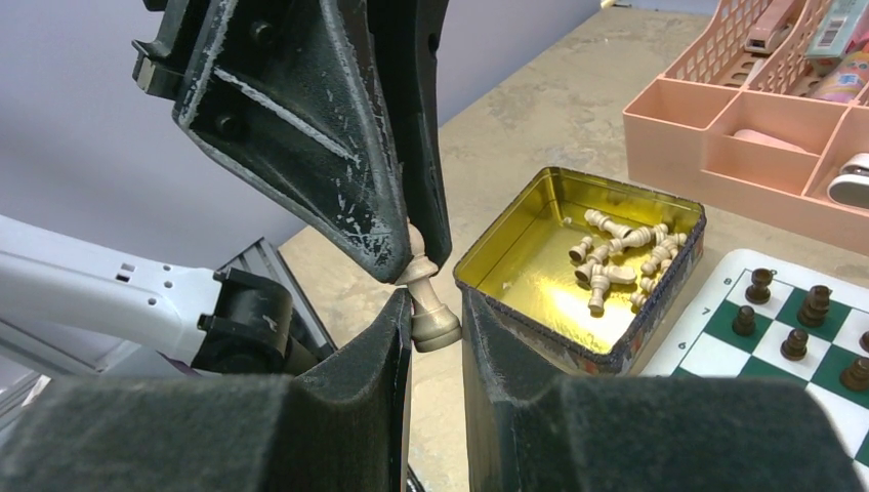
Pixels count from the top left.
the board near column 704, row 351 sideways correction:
209 millimeters right
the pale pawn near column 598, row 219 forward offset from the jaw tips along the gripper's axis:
226 millimeters
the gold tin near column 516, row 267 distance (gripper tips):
329 millimeters
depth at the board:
349 millimeters
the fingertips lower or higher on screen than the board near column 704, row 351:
higher
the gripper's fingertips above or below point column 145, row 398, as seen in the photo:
above
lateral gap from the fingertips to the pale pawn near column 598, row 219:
160 millimeters right
